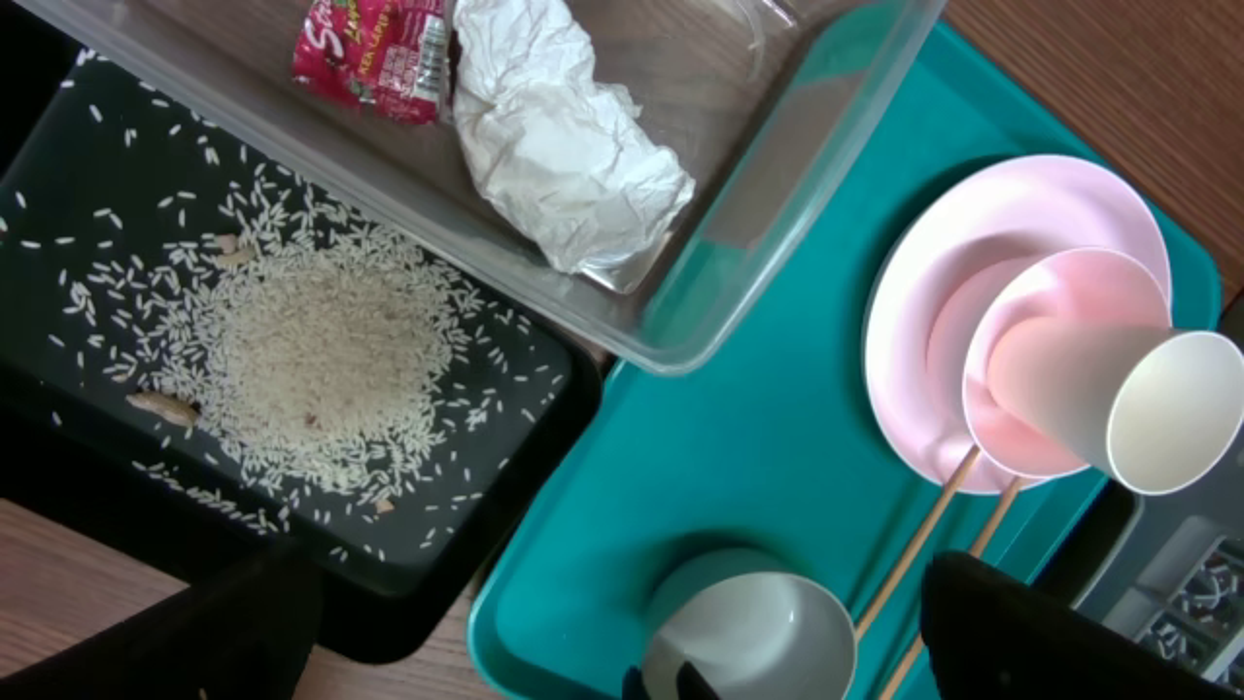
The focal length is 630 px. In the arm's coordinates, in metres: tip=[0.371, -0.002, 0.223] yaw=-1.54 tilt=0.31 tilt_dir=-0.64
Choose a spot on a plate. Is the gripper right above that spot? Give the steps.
Plate: pixel (1042, 205)
Where the gripper would land: (535, 322)
Offset right in the image: about 0.264 m
Offset up in the image: about 0.060 m
Image right, in the arm's axes = (cos(yaw), sin(yaw)) = (cos(-1.54), sin(-1.54)) = (0.031, -1.000)
Image up, in the arm's axes = (-sin(yaw), cos(yaw)) = (1.000, 0.031)
Move = offset right * image right + offset up * image up = 0.264 * (0.031, -1.000) + 0.060 * (1.000, 0.031) = (0.068, -0.262) m
Target = tip + move = (0.371, -0.002) + (0.068, -0.262) = (0.439, -0.264) m
Length of the move = sqrt(0.068^2 + (-0.262)^2) = 0.271 m
Lined up (within 0.02 m)? 0.271 >= 0.02, so no
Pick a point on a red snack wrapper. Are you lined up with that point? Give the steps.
Red snack wrapper: pixel (370, 51)
Where the gripper would land: (535, 322)
Offset right in the image: about -0.065 m
Offset up in the image: about 0.117 m
Image right, in the arm's axes = (cos(yaw), sin(yaw)) = (cos(-1.54), sin(-1.54)) = (0.031, -1.000)
Image up, in the arm's axes = (-sin(yaw), cos(yaw)) = (1.000, 0.031)
Move = offset right * image right + offset up * image up = -0.065 * (0.031, -1.000) + 0.117 * (1.000, 0.031) = (0.115, 0.069) m
Target = tip + move = (0.371, -0.002) + (0.115, 0.069) = (0.486, 0.067) m
Length of the move = sqrt(0.115^2 + 0.069^2) = 0.134 m
Lined up (within 0.02 m)? 0.134 >= 0.02, so no
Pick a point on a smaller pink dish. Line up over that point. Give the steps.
Smaller pink dish: pixel (1091, 284)
Where the gripper would land: (535, 322)
Offset right in the image: about 0.288 m
Offset up in the image: about 0.019 m
Image right, in the arm's axes = (cos(yaw), sin(yaw)) = (cos(-1.54), sin(-1.54)) = (0.031, -1.000)
Image up, in the arm's axes = (-sin(yaw), cos(yaw)) = (1.000, 0.031)
Move = offset right * image right + offset up * image up = 0.288 * (0.031, -1.000) + 0.019 * (1.000, 0.031) = (0.028, -0.287) m
Target = tip + move = (0.371, -0.002) + (0.028, -0.287) = (0.399, -0.289) m
Length of the move = sqrt(0.028^2 + (-0.287)^2) = 0.288 m
Lined up before the move (within 0.02 m)? 0.288 >= 0.02, so no
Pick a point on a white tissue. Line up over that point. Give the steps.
White tissue: pixel (576, 177)
Where the gripper would land: (535, 322)
Offset right in the image: about 0.015 m
Offset up in the image: about 0.067 m
Image right, in the arm's axes = (cos(yaw), sin(yaw)) = (cos(-1.54), sin(-1.54)) = (0.031, -1.000)
Image up, in the arm's axes = (-sin(yaw), cos(yaw)) = (1.000, 0.031)
Move = offset right * image right + offset up * image up = 0.015 * (0.031, -1.000) + 0.067 * (1.000, 0.031) = (0.067, -0.013) m
Target = tip + move = (0.371, -0.002) + (0.067, -0.013) = (0.438, -0.015) m
Length of the move = sqrt(0.067^2 + (-0.013)^2) = 0.068 m
Lined up before the move (within 0.02 m)? 0.068 >= 0.02, so no
